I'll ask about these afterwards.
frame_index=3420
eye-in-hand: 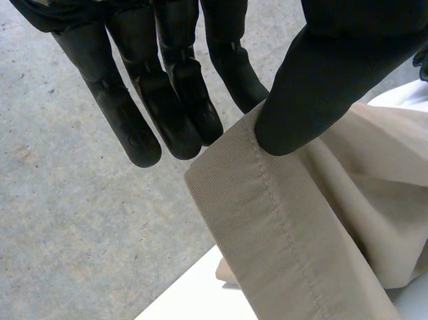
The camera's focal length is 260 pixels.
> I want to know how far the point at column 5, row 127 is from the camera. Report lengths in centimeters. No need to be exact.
approx. 51 cm
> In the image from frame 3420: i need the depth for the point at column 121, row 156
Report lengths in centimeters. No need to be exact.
approx. 58 cm
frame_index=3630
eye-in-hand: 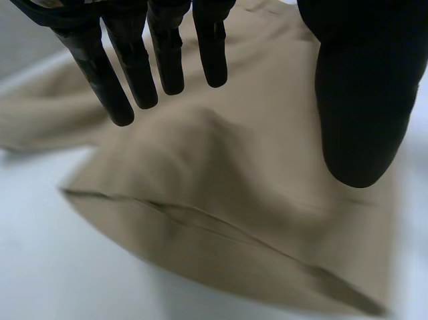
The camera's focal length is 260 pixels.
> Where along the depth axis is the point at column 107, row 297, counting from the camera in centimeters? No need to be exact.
approx. 33 cm
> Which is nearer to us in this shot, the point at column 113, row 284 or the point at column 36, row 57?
the point at column 113, row 284
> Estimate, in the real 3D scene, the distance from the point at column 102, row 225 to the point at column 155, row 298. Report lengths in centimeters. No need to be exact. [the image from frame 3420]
approx. 20 cm
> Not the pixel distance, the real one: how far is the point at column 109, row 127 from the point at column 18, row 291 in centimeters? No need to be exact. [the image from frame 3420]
approx. 36 cm
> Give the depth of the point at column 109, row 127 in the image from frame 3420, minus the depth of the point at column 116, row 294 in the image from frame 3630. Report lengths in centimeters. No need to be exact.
25 cm
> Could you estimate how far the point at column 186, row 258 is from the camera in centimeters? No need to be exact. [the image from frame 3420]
approx. 60 cm
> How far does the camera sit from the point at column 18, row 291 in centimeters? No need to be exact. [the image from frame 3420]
approx. 49 cm
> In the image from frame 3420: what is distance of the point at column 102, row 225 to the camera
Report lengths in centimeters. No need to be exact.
approx. 55 cm
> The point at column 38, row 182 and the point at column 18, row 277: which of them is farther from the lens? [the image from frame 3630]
the point at column 38, row 182
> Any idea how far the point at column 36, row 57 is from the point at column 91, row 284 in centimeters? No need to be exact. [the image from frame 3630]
approx. 60 cm
